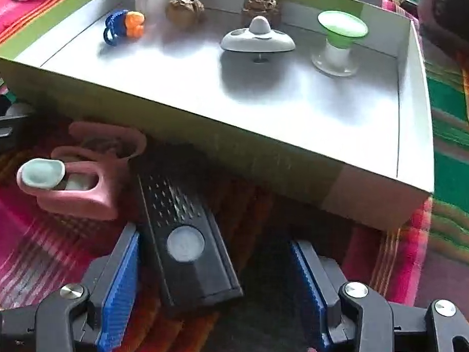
For a two-finger grasp, how wide is the round grey button at (x=187, y=242)?
Answer: 1.3cm
What depth would a depth sensor at the camera report for the open cardboard tray at (x=415, y=114)?
Answer: 13.4cm
